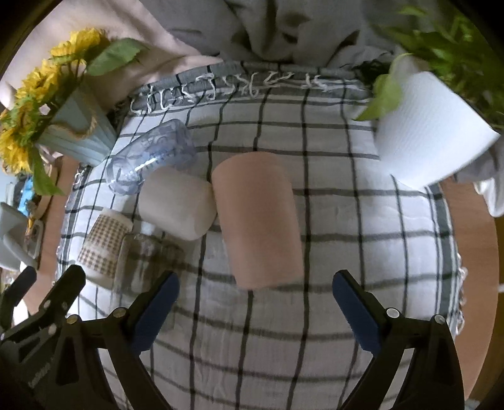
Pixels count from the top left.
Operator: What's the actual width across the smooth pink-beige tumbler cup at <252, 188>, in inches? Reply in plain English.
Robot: I'd say 2.6 inches.
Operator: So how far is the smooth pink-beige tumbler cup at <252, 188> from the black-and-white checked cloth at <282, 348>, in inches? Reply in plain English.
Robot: About 6.4 inches, straight-line.
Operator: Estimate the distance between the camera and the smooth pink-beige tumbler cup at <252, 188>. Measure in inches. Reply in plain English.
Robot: Somewhere near 6.1 inches.
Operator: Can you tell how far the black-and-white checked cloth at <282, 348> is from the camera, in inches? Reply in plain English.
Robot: Depth: 6.6 inches.
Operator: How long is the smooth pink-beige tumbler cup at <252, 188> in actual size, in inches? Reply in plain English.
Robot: About 4.4 inches.
